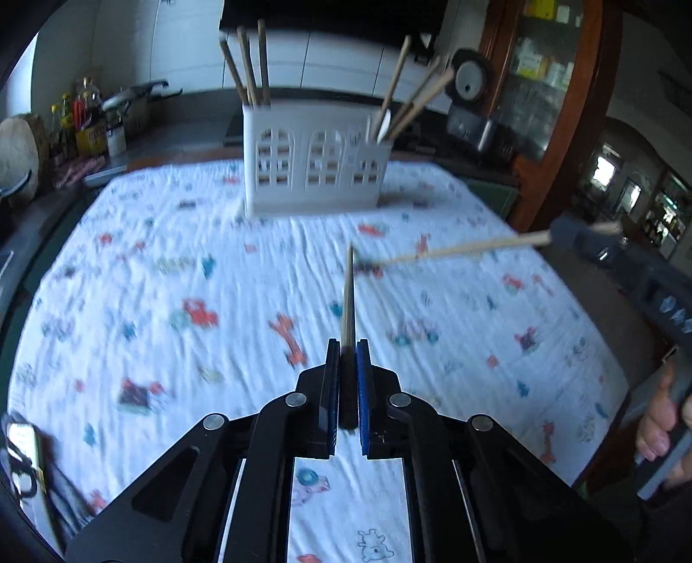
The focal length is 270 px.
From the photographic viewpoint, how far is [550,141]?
0.75 meters

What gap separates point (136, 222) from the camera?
0.28 meters

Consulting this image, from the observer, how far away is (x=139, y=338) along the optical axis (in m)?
0.17

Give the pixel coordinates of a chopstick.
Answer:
(347, 298)

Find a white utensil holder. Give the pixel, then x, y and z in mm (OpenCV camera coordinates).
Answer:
(316, 160), at (-39, -143, 296)

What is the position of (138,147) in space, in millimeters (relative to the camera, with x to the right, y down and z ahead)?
(-632, -395, 537)

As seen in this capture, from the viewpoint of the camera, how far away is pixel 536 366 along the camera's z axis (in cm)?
22.4

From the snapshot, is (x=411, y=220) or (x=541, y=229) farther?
(x=541, y=229)

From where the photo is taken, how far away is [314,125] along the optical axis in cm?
26.1

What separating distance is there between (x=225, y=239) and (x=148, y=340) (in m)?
0.15

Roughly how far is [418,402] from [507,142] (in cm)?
117.0

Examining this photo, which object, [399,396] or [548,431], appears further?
[548,431]

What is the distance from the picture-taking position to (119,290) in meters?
0.20

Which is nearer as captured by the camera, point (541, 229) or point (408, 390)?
point (408, 390)

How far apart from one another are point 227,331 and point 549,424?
12.21 inches

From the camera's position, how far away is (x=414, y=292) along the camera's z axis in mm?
272

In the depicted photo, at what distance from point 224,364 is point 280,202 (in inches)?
8.49

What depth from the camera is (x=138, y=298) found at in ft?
0.66

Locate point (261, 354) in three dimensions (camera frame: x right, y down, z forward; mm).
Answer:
(-68, 58, 195)
